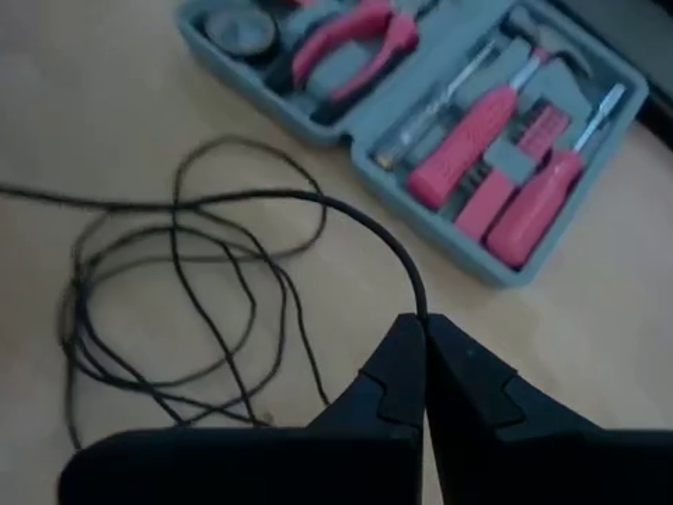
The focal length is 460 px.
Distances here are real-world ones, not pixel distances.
the spot at <647, 331> → the spot at <368, 133> length ... 20.6 centimetres
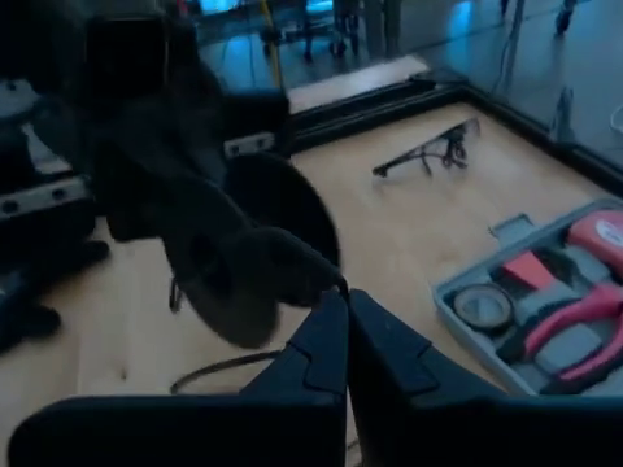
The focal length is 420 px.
the spot at <570, 114> → the spot at <53, 56> length ... 49.0 centimetres
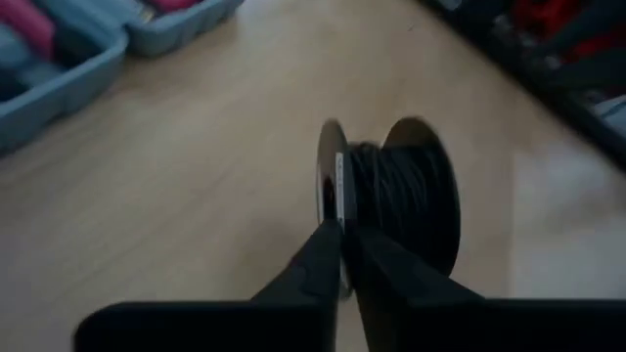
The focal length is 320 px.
the spot at <105, 52> → the spot at <74, 270> length ... 9.4 centimetres
